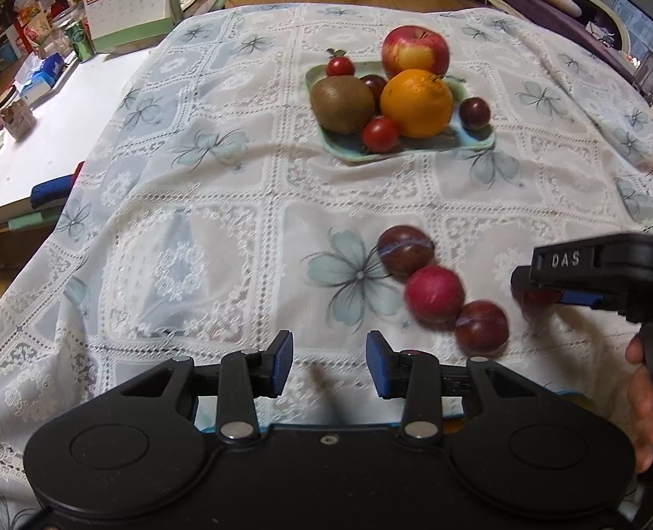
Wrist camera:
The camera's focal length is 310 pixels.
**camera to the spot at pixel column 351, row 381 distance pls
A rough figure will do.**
~191 millimeters.

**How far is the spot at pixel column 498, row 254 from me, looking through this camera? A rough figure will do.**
~230 millimeters.

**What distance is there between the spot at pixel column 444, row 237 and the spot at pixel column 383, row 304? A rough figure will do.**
~77 millimeters.

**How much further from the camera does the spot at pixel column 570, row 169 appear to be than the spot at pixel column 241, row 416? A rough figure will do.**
~199 millimeters.

